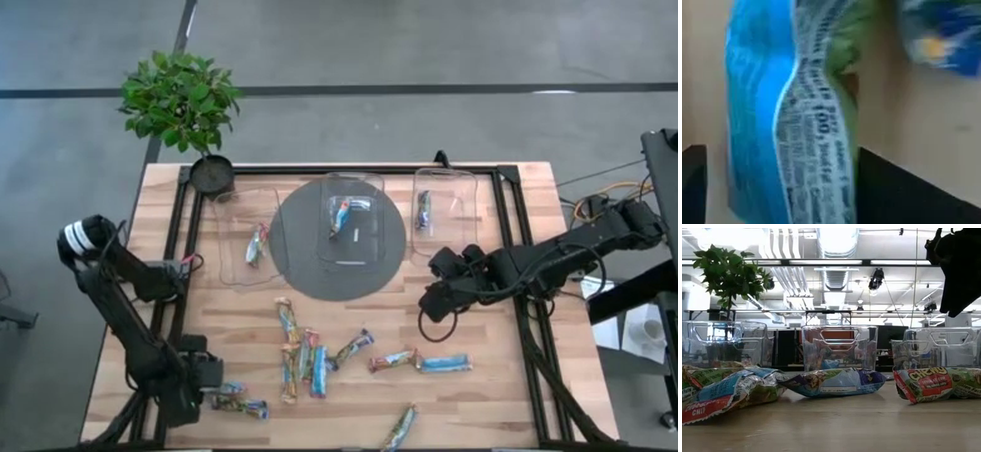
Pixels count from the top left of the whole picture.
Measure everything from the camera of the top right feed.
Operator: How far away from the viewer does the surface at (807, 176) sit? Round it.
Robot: 3 in
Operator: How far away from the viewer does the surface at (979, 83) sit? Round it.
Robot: 6 in
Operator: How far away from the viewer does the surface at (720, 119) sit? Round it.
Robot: 5 in
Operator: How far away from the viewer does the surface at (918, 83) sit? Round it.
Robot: 5 in
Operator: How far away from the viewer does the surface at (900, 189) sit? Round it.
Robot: 3 in
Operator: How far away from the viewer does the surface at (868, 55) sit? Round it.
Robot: 5 in
